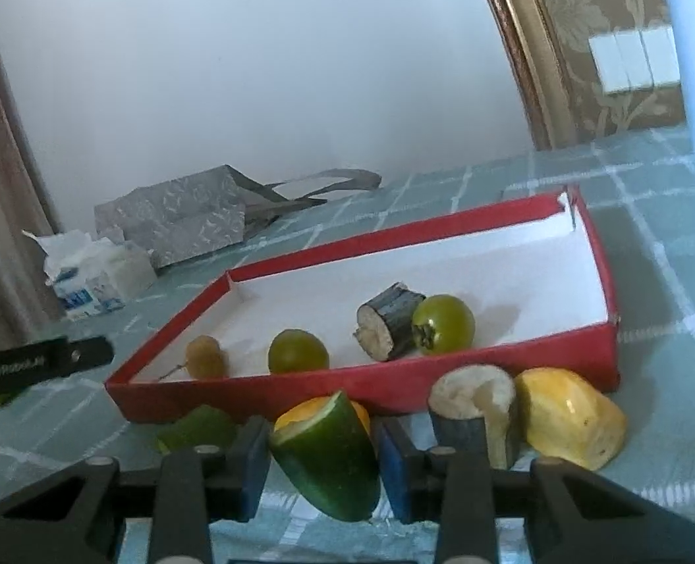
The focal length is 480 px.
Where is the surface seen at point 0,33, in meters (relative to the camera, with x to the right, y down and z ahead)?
(-0.999, -0.755, 1.036)

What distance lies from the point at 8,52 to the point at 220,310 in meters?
1.268

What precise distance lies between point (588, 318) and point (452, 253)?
0.151 meters

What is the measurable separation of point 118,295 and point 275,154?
45.4 cm

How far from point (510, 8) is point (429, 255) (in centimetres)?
48.9

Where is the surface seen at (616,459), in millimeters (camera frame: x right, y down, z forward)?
(102, 64, 156)

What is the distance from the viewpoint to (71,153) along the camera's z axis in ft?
3.671

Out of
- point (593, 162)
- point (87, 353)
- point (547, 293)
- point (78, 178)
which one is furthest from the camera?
point (78, 178)

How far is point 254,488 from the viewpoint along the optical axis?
0.315 feet

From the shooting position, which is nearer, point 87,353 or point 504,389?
point 504,389

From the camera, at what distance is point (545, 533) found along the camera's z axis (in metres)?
0.069

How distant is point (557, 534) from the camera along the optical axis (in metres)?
0.063

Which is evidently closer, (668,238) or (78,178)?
(668,238)

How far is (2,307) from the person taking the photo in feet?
3.480

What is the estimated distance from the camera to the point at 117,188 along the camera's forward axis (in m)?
1.115

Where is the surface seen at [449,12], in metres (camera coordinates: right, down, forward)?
(0.178, -0.461, 0.738)

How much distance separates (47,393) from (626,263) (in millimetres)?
526

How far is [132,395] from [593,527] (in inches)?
11.64

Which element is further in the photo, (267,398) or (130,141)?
(130,141)

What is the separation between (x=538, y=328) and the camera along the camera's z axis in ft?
0.816

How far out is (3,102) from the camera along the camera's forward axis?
1100 mm

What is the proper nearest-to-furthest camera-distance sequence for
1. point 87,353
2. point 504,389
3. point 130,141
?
1. point 504,389
2. point 87,353
3. point 130,141

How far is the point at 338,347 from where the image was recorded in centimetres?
31.2
